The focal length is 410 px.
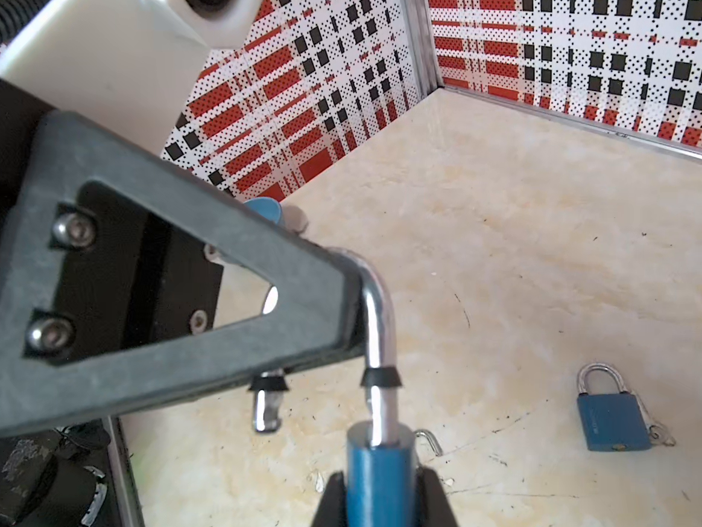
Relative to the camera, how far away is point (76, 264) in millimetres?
90

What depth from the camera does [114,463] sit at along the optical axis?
454 mm

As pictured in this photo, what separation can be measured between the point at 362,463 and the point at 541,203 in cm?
50.7

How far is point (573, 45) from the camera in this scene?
573mm

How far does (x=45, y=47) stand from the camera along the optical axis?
0.352ft

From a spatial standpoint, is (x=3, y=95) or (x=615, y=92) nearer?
(x=3, y=95)

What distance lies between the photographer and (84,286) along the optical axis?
0.09 meters

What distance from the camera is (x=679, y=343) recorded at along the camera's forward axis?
342 millimetres

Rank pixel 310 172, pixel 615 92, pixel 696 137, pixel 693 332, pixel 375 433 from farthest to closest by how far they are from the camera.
pixel 310 172
pixel 615 92
pixel 696 137
pixel 693 332
pixel 375 433

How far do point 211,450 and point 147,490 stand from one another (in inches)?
2.86

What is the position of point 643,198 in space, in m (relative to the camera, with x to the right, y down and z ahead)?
(0.345, -0.071, 0.456)

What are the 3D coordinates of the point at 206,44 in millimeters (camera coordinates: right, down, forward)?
(-43, -62, 127)

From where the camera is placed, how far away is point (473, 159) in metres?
0.61

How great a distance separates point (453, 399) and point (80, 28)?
364mm

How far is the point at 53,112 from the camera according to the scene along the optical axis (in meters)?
0.10

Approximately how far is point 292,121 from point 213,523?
577 millimetres

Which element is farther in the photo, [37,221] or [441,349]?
[441,349]

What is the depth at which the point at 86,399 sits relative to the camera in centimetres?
8.2

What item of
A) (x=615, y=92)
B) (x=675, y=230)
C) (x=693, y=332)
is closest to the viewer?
(x=693, y=332)

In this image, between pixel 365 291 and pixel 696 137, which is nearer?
pixel 365 291

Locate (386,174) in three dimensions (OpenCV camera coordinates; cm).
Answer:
(6.1, -13.3, 65.6)

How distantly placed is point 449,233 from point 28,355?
1.584 feet

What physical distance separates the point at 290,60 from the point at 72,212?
0.67 metres
